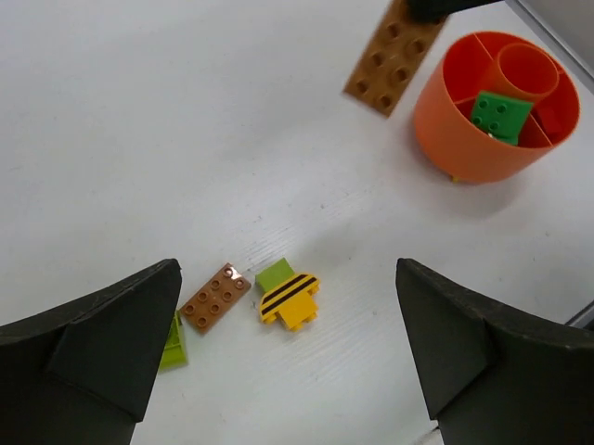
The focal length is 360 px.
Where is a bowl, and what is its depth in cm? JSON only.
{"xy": [464, 139], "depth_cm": 35.5}
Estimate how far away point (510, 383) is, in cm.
6.9
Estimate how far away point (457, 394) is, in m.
0.093
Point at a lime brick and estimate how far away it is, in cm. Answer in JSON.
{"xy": [276, 274], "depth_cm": 33.2}
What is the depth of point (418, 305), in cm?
12.4
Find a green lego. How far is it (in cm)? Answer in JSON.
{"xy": [501, 114], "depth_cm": 33.2}
